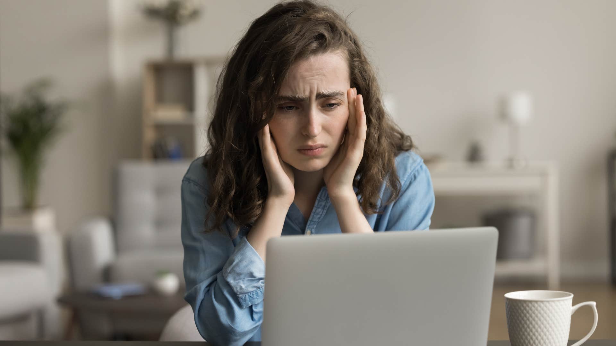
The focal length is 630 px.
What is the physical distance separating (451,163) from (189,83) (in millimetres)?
2099

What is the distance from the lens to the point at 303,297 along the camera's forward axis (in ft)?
2.31

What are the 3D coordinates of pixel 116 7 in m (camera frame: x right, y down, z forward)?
(-1.49, -1.29, 4.92)

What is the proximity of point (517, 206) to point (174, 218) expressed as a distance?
262 centimetres

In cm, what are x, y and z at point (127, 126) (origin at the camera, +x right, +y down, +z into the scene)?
(-141, -37, 494)

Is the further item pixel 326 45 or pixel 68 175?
pixel 68 175

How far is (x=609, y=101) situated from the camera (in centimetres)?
464

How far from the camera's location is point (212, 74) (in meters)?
4.80

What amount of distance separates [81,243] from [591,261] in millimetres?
3643

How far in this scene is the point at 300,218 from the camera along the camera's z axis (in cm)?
133

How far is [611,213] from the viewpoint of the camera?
4.46 m

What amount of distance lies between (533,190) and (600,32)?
4.17 ft

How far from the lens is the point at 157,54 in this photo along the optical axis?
498 centimetres

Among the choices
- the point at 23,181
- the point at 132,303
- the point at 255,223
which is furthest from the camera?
the point at 23,181

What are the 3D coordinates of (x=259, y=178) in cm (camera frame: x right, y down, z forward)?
(-10, 1, 128)

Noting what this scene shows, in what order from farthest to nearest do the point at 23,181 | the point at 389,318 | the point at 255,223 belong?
the point at 23,181
the point at 255,223
the point at 389,318

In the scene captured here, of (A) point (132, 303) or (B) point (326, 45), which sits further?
(A) point (132, 303)

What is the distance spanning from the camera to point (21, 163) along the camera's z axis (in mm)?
4477

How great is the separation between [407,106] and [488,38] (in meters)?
0.78

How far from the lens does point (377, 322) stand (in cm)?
72

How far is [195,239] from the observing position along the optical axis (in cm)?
121

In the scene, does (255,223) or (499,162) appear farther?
(499,162)

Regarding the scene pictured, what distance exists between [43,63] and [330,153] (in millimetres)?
4255
